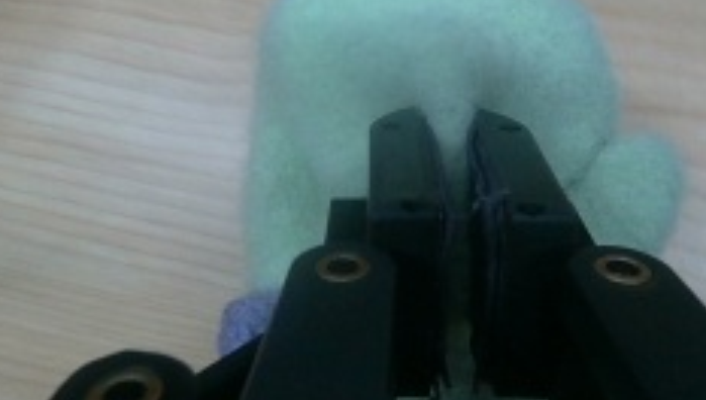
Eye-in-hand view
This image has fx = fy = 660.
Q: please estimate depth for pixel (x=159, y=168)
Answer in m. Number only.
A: 0.19
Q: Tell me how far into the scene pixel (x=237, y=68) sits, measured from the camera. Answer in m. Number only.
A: 0.20
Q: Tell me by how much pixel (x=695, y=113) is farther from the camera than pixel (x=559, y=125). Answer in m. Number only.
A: 0.06
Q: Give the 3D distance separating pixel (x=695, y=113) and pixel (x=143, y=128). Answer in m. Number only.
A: 0.16
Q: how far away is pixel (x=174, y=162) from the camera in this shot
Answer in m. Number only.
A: 0.19
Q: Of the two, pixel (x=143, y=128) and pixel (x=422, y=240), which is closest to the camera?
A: pixel (x=422, y=240)
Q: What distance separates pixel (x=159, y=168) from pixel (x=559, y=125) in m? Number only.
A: 0.12
